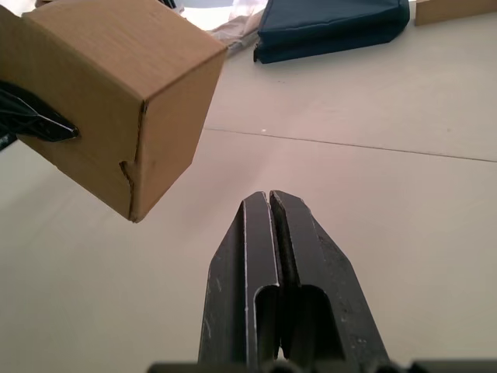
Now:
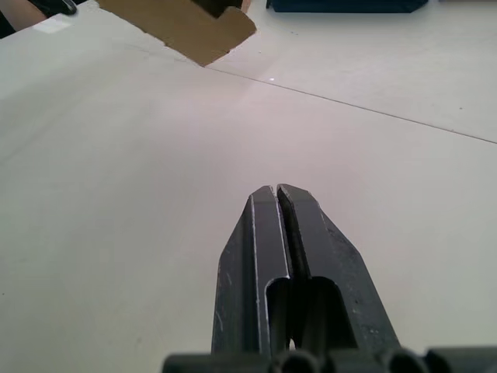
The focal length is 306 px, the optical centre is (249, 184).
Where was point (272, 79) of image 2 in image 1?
[264, 130]
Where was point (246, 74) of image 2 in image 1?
[240, 129]
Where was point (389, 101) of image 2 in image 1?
[378, 134]
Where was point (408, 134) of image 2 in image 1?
[399, 165]
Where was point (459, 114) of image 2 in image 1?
[449, 137]
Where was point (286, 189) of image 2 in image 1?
on the gripper
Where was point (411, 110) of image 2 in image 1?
[401, 140]
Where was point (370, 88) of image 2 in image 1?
[358, 123]
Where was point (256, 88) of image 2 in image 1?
[250, 141]
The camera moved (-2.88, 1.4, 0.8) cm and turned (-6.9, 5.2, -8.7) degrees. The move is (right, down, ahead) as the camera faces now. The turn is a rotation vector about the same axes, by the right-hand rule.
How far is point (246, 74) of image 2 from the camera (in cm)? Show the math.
Match in image 1: (240, 129)
Lens distortion: small
With the camera's turn undone = (240, 129) rotated by (6.9, -5.2, 8.7) degrees = (223, 87)
Shift in x = 223 − 246 = -23 px
Pixels from centre = 223 − 249 = -26 px
Depth = (focal length × move right − pixels from centre × move ahead) / shift = (306 × (-2.88) − (-26) × 0.8) / (-23) = (-881.28 − (-20.8)) / (-23) = -860.48 / (-23) = 37.4 cm
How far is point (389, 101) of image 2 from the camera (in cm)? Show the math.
Match in image 1: (378, 134)
Lens distortion: small
With the camera's turn undone = (378, 134) rotated by (6.9, -5.2, 8.7) degrees = (358, 116)
Shift in x = 358 − 389 = -31 px
Pixels from centre = 358 − 249 = 109 px
Depth = (focal length × move right − pixels from centre × move ahead) / shift = (306 × (-2.88) − 109 × 0.8) / (-31) = (-881.28 − 87.2) / (-31) = -968.48 / (-31) = 31.2 cm
